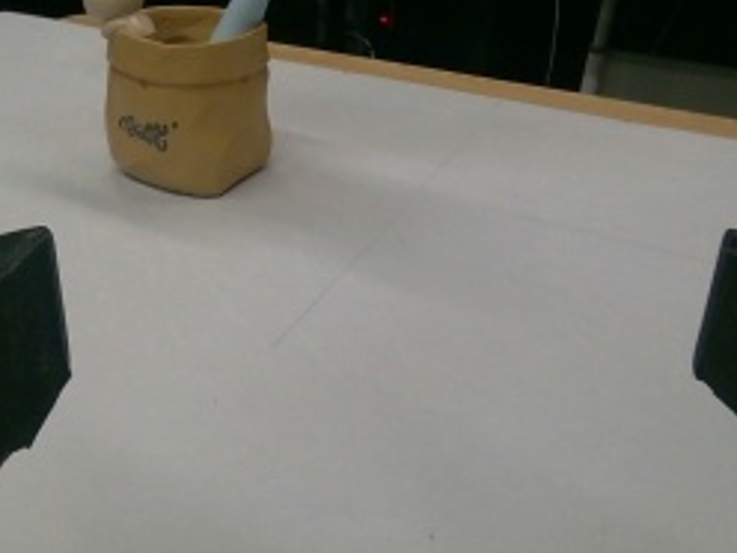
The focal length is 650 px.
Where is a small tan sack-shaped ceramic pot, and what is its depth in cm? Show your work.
Position in the image: (185, 108)
Endpoints: (108, 101), (265, 101)
Size in pixels = 265 - 108 = 157 px
Physical size ~ 7.6 cm
Distance from the camera = focal length * physical size / size in pixels = 650 * 7.6 / 157 = 31.5 cm
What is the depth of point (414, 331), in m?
0.232
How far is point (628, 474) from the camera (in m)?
0.179
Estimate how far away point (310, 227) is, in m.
0.294
